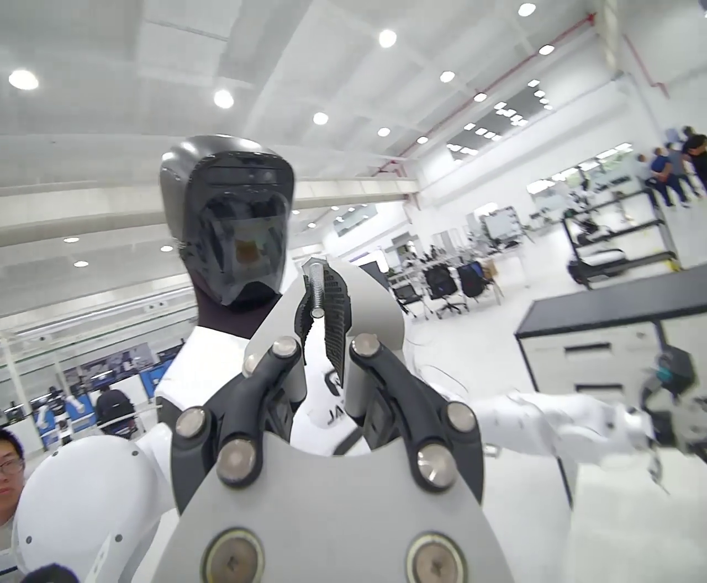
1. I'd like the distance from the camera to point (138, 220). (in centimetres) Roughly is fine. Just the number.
427
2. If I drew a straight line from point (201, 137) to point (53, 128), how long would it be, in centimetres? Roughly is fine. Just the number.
470
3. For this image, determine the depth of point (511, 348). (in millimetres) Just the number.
2579
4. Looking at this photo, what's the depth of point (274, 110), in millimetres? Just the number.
4325
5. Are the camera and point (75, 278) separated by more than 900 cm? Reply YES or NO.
NO
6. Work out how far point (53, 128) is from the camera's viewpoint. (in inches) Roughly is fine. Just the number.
122
